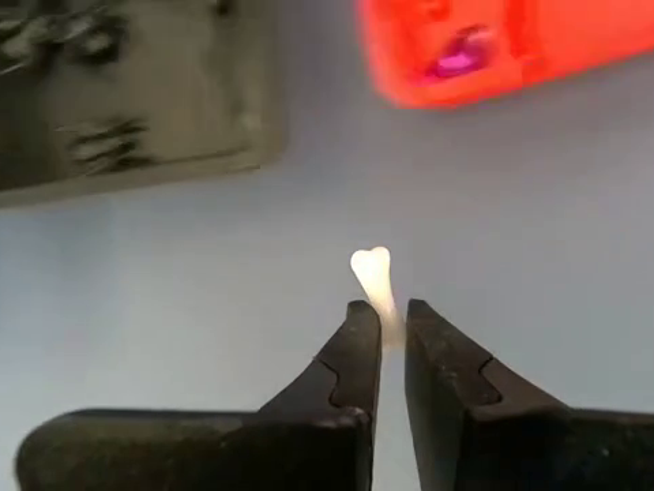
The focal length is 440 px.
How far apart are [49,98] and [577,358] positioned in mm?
213

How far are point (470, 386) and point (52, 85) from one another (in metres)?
0.187

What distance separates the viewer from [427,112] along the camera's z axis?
14.7 centimetres

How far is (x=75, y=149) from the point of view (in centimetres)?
17.0

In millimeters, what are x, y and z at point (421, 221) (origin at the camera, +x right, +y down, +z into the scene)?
(32, -8, 148)

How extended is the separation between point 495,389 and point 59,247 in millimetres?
173

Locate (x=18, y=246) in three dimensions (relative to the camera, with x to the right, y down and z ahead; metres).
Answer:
(-0.125, 0.000, 0.178)

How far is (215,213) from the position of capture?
0.162 metres

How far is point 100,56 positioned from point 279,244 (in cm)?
10.0

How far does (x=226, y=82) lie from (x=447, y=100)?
3.79 inches

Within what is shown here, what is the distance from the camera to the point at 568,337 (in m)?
0.140

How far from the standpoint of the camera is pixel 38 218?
6.93 inches

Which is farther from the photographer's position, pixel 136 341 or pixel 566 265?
pixel 136 341

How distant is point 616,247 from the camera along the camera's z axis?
0.137 meters

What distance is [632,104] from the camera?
135 millimetres

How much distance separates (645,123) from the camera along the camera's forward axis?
5.31 inches

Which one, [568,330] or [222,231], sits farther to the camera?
[222,231]

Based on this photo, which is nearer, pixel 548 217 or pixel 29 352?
pixel 548 217

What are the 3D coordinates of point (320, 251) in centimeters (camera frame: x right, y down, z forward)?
(-0.2, 0.2, 15.5)

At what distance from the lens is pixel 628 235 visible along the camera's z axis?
136mm

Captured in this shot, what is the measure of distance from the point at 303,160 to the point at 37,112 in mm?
110
